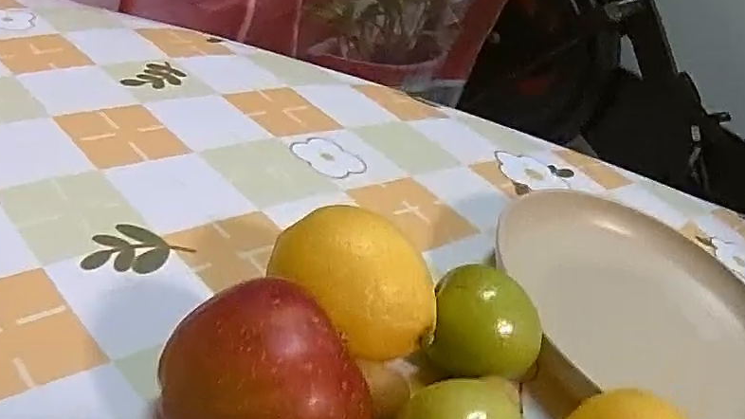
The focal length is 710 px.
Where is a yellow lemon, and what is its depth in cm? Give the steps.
Position in the image: (373, 283)
Edges: (299, 220), (424, 336)
Size in pixels = √((424 - 299)² + (336 - 220)²) = 171 px
Actual size ≈ 6.0 cm
Depth = focal length × actual size / size in pixels = 710 × 6.0 / 171 = 24.9 cm
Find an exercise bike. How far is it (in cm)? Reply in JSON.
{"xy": [548, 74], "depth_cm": 135.9}
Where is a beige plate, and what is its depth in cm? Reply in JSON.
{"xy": [637, 309], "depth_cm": 36.3}
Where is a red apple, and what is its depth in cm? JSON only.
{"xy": [263, 391], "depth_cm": 18.5}
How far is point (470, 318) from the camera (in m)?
0.26
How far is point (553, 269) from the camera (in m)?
0.36
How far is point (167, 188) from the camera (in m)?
0.33
